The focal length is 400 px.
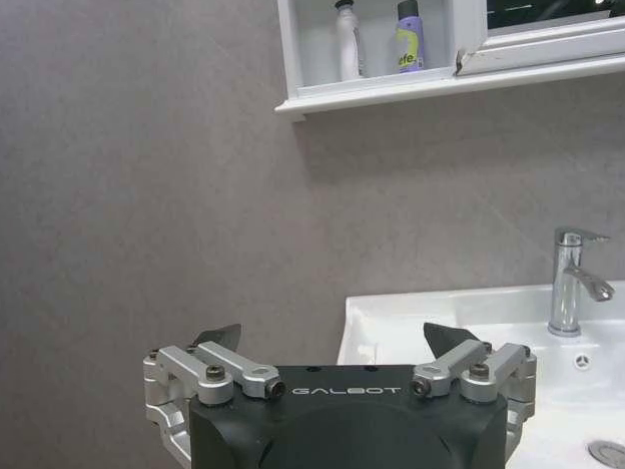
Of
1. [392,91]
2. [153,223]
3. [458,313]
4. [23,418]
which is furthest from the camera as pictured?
[23,418]

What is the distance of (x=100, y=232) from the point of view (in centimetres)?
88.4

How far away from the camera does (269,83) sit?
0.766 metres

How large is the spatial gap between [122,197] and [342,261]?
49.8 cm

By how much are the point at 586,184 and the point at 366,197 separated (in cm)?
40.0

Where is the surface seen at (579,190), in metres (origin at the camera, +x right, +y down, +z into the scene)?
(0.489, -0.080, 0.713)

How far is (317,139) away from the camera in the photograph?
0.771m

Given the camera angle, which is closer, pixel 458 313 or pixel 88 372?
pixel 458 313

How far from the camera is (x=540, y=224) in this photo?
2.408ft

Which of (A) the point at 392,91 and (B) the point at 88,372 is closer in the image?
(A) the point at 392,91

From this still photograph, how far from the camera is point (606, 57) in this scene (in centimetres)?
58.5

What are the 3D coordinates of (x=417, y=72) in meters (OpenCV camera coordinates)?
(0.168, -0.260, 0.631)

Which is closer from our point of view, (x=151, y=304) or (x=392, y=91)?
(x=392, y=91)

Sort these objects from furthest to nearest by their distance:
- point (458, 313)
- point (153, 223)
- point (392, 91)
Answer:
point (153, 223), point (458, 313), point (392, 91)

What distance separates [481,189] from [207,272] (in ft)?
1.917

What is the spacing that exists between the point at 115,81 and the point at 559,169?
0.887 m

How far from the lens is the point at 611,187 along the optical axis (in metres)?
0.704

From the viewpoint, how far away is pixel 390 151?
0.753 m

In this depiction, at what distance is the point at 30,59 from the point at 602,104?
1.128m

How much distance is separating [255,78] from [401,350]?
0.583 m

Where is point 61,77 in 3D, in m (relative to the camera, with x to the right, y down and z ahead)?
(-0.533, -0.333, 0.832)

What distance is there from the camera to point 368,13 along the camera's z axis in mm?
711

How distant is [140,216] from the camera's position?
33.90 inches
